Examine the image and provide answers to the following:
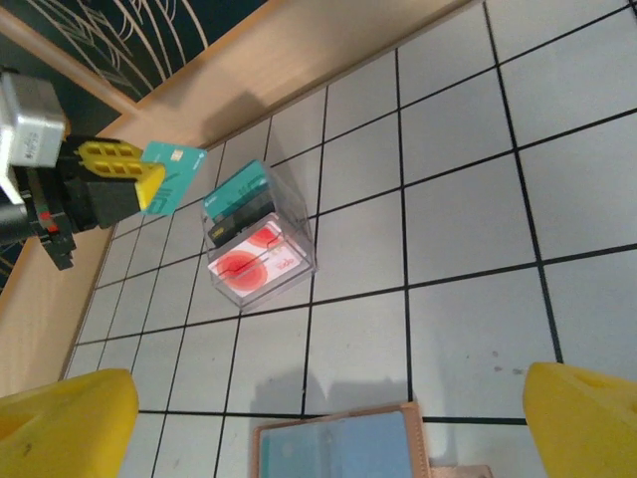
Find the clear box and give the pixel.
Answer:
(258,248)

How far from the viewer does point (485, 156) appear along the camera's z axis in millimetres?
329

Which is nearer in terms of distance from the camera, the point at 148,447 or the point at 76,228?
the point at 76,228

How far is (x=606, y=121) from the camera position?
11.12 inches

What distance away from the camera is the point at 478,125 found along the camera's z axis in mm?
345

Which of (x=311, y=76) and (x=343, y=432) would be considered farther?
(x=311, y=76)

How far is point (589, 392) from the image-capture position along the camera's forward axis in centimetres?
7.3

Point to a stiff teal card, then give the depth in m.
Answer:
[179,171], 0.347 m

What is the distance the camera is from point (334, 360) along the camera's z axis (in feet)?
1.106

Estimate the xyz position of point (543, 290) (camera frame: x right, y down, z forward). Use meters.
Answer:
(0.151, 0.031, 0.261)

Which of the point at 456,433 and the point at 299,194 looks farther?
the point at 299,194

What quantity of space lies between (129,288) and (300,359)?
388 millimetres

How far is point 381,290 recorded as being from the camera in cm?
33.8

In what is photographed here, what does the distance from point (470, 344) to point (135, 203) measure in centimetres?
27.7

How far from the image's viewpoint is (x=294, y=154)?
49.6 centimetres

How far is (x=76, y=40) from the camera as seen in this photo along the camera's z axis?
530mm

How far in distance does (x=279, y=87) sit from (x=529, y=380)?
0.554 meters

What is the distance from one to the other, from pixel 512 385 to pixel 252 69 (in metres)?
0.498

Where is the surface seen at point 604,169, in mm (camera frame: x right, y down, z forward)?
(197, -50, 268)
